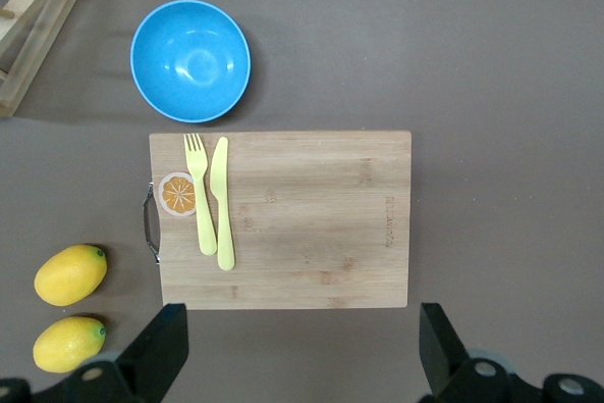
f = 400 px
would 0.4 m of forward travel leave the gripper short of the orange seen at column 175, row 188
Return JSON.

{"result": false}

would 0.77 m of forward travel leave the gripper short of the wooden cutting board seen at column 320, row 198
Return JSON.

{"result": false}

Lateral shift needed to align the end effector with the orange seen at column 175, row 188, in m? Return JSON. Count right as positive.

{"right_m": -0.18}

